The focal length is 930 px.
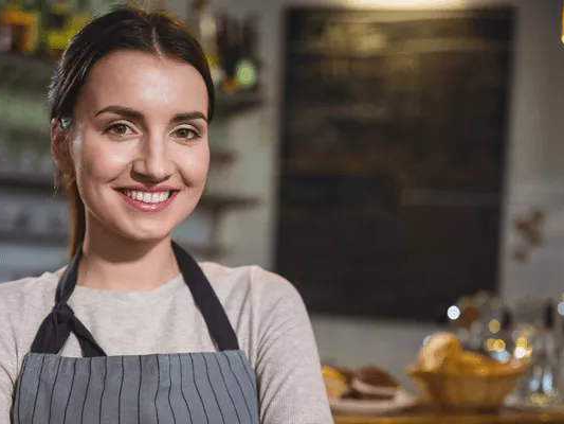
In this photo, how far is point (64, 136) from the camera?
1280mm

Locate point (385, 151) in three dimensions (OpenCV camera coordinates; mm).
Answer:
(513, -302, 4662)

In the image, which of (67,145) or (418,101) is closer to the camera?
(67,145)

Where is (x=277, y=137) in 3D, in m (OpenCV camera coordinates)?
(-0.02, -0.38, 4.76)

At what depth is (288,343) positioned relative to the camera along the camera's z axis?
1269 mm

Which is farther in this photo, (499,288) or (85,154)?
(499,288)

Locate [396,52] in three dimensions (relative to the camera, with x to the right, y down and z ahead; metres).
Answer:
(0.57, -0.79, 4.68)

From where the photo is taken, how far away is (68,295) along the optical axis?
1267 millimetres

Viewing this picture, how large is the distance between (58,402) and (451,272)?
3.59 m

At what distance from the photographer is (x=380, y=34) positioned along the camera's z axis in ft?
15.4

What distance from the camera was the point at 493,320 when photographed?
2.37m

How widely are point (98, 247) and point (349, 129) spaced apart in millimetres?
3479

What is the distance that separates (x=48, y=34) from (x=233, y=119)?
3.71 ft

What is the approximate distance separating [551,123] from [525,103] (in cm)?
16

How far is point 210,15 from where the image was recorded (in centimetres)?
449

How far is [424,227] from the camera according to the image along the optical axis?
463 cm

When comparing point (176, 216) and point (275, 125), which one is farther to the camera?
point (275, 125)

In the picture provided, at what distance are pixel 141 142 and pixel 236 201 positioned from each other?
3.18 m

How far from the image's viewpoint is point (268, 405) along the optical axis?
4.14 ft

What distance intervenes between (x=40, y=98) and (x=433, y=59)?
192 cm

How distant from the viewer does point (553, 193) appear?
4.61 m
